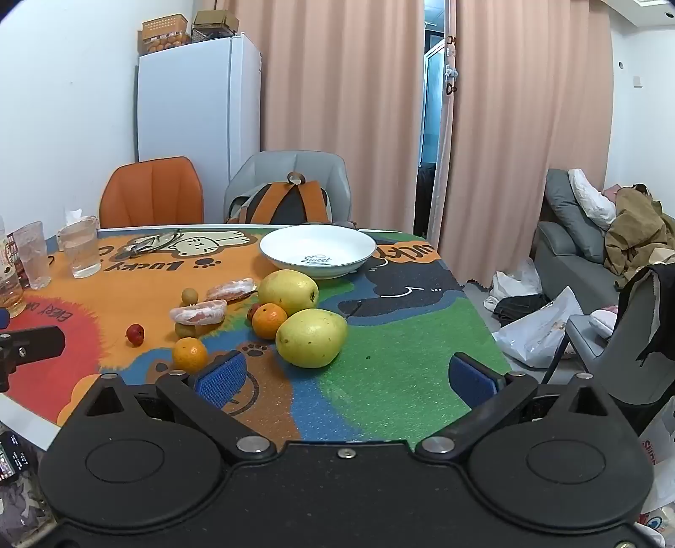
the plate at (x=317, y=248) distance to camera: 0.594 meters
nearer the camera, point (x=479, y=75) or point (x=328, y=236): point (x=328, y=236)
greater camera distance (point (x=267, y=320), point (x=325, y=272)): point (x=325, y=272)
d_depth(point (x=559, y=116), point (x=225, y=52)): 0.522 meters
point (x=573, y=112) depth from viewpoint: 1.518 meters
Euclidean distance point (x=267, y=320) to the plate at (x=317, y=248): 0.273 meters
point-to-point distance point (x=479, y=75)–point (x=325, y=272): 1.686 meters
